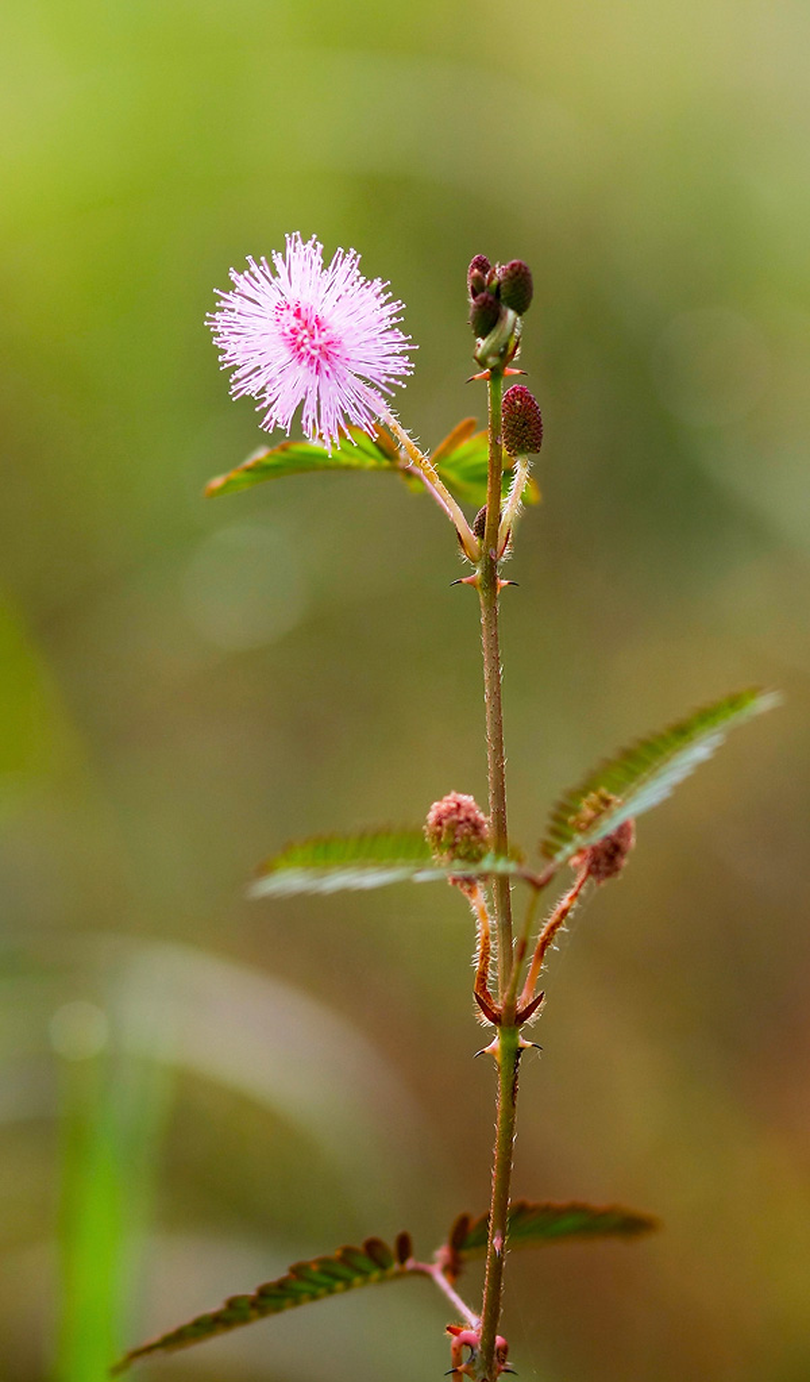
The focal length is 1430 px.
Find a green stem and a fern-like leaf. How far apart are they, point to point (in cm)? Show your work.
Green stem: at (496, 674), depth: about 12.1 cm
Fern-like leaf: at (286, 1294), depth: about 14.1 cm
Offset in the image plane: about 6.4 cm
Depth offset = 14.1 - 12.1 = 2.0 cm
Distance = sqrt(offset in the image plane^2 + depth offset^2) = sqrt(6.4^2 + 2.0^2) = 6.7 cm
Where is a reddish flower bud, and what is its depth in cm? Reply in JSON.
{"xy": [609, 845], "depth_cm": 12.9}
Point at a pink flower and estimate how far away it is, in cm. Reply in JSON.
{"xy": [312, 341], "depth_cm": 15.4}
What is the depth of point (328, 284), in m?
0.159
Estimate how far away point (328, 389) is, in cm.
15.3
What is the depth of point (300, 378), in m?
0.154
